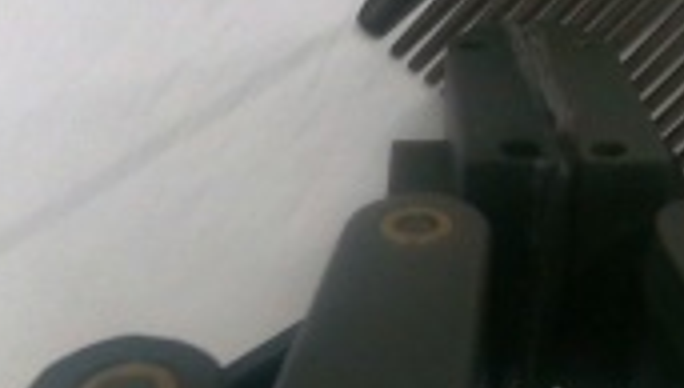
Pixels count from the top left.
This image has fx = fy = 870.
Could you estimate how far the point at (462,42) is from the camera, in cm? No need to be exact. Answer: 10
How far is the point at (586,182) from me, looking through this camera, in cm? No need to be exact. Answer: 8
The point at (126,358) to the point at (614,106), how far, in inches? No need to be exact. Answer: 2
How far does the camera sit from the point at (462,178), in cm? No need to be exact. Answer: 8
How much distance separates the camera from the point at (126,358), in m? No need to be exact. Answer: 0.07
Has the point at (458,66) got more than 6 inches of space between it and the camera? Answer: no
